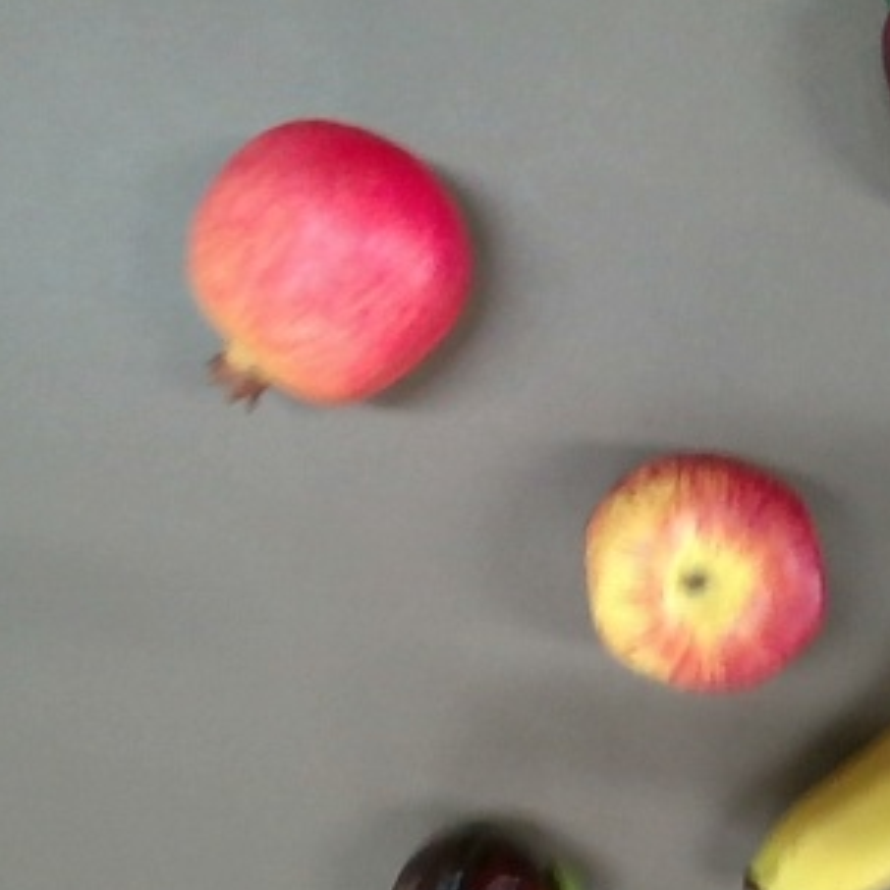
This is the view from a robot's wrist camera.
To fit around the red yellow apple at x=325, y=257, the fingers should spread 0.079 meters.
